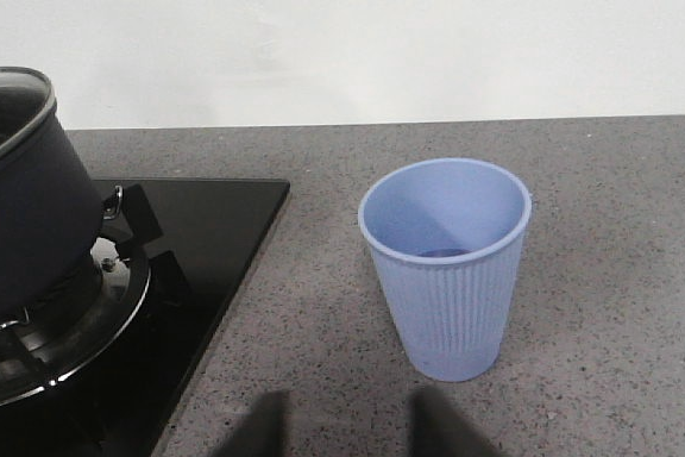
Does the hand show up to the right of the pot at pixel [35, 202] in the frame? Reply YES or NO.
Answer:
YES
For the gripper to distance itself from the metal-rimmed lid, does it need to move left or right?
Answer:
right
Image-space vertical direction needed to move the pot at pixel [35, 202] onto the metal-rimmed lid: up or down?
Answer:
up
